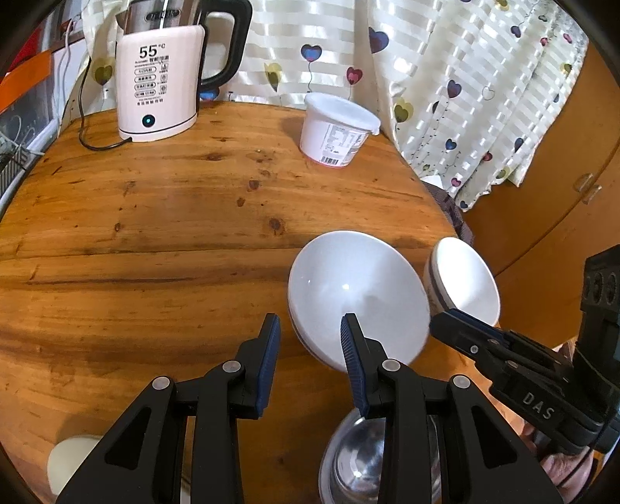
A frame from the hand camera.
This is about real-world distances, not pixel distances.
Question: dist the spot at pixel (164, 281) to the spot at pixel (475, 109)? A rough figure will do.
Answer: 93 centimetres

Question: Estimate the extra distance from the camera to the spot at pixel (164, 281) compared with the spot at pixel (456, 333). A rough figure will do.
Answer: 5 centimetres

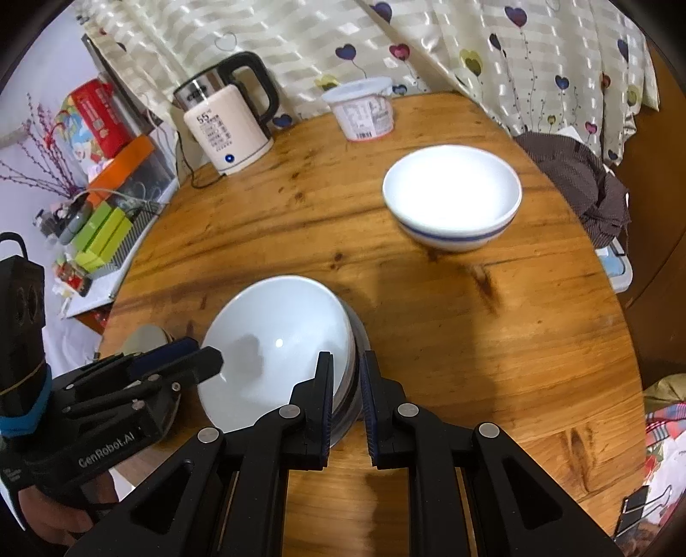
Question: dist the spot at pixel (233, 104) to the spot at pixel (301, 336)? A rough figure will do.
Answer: 48 centimetres

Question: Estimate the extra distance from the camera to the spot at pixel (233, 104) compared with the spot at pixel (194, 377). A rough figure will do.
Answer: 25 centimetres

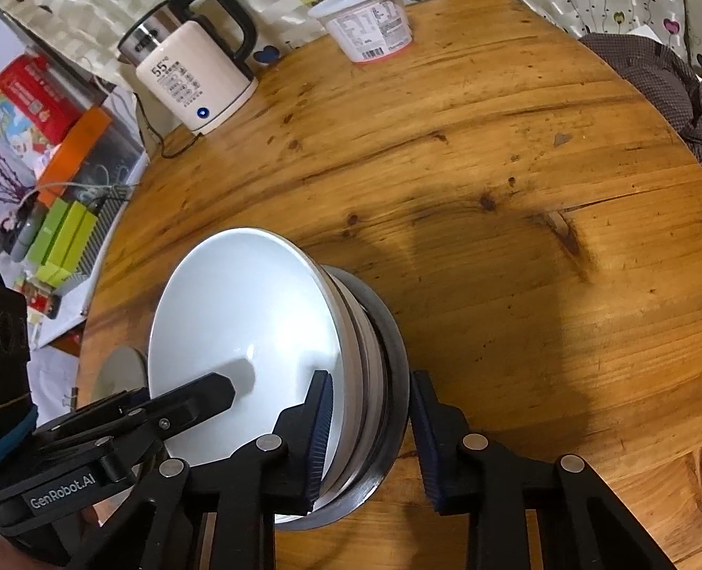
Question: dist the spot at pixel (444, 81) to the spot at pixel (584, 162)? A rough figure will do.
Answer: 16 centimetres

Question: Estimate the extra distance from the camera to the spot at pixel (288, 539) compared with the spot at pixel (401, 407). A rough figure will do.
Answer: 3 centimetres

